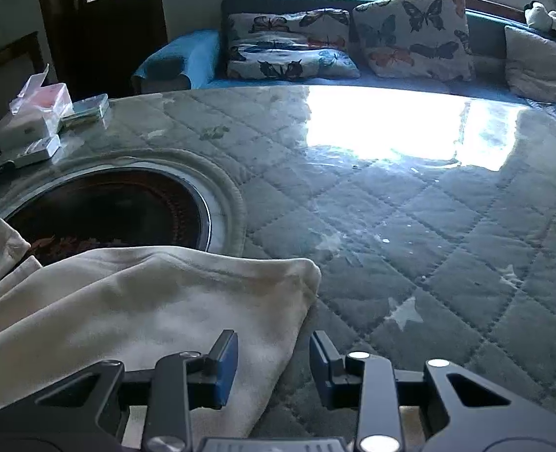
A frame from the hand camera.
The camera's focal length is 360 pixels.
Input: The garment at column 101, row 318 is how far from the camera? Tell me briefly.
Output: The depth of the garment at column 101, row 318 is 6.6 inches.
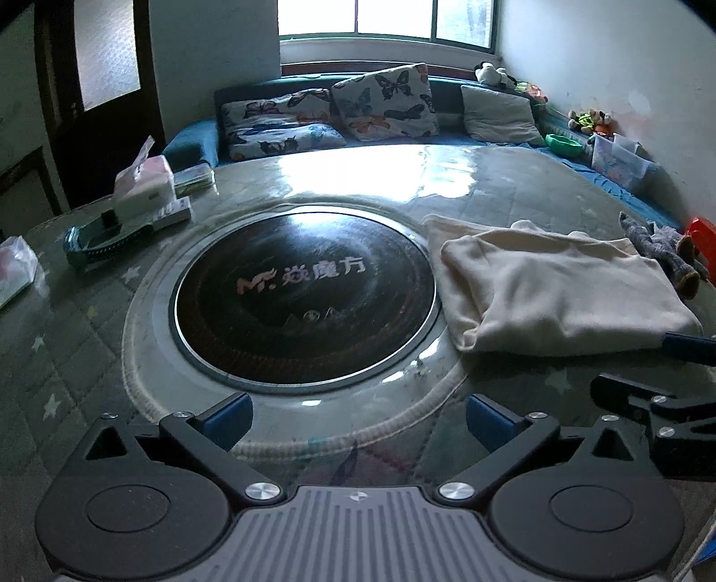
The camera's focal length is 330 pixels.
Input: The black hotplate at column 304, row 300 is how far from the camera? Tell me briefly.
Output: The depth of the black hotplate at column 304, row 300 is 10.3 inches.
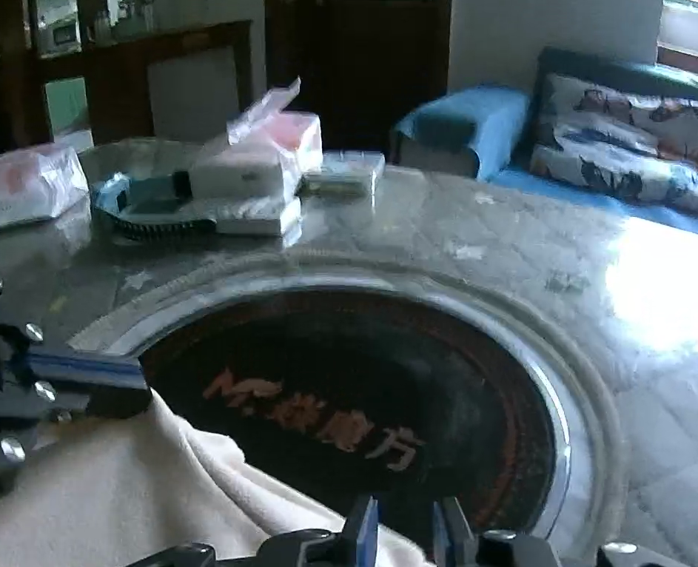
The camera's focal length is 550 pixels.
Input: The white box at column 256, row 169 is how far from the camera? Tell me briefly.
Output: The depth of the white box at column 256, row 169 is 17.4 inches.
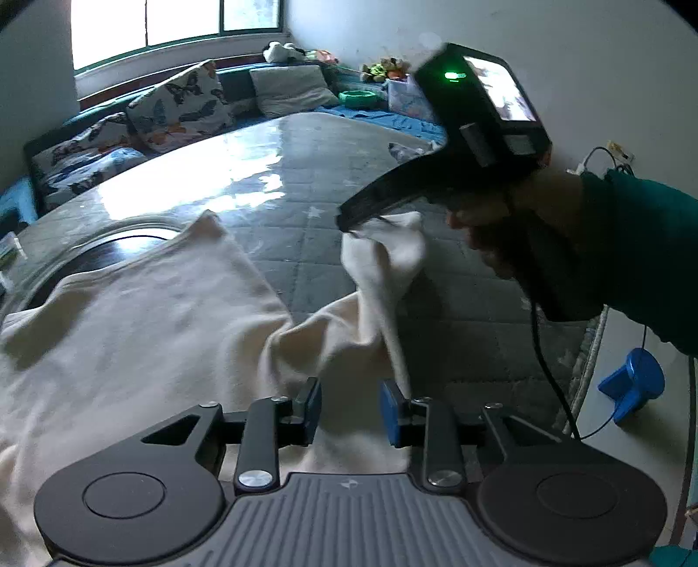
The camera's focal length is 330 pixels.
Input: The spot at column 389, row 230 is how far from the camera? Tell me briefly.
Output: The depth of the spot at column 389, row 230 is 11.6 inches.
